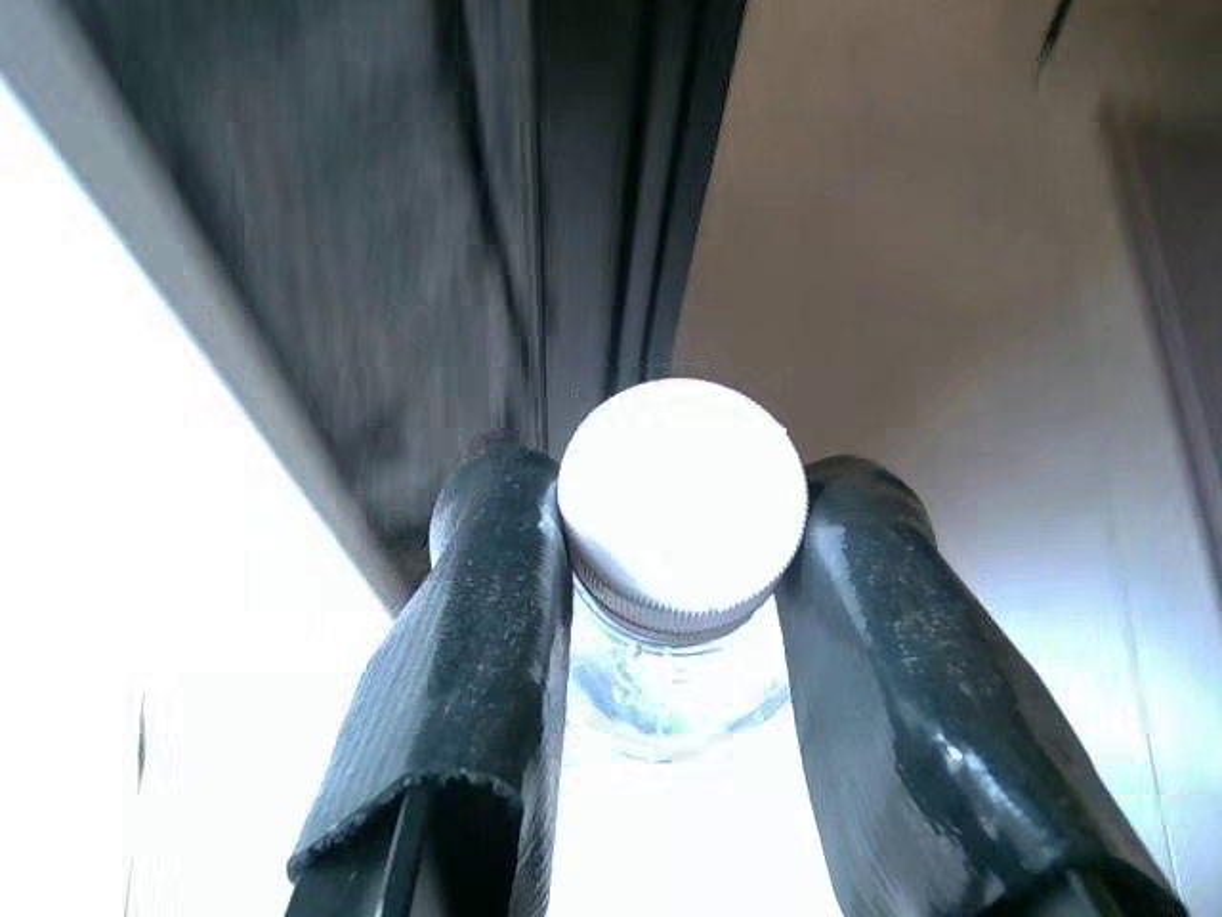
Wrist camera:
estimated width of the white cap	27 mm
